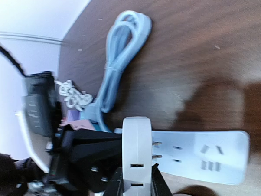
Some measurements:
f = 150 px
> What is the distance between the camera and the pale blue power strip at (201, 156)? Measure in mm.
It's about 135 mm away.
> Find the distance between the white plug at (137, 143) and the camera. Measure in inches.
3.0 in or so.
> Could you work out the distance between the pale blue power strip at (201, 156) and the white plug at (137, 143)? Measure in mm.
101 mm or so.
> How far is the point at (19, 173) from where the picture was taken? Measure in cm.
It's roughly 12.6 cm from the lens.
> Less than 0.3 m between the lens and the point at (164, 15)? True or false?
true
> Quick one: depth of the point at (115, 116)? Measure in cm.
The depth is 26.3 cm.
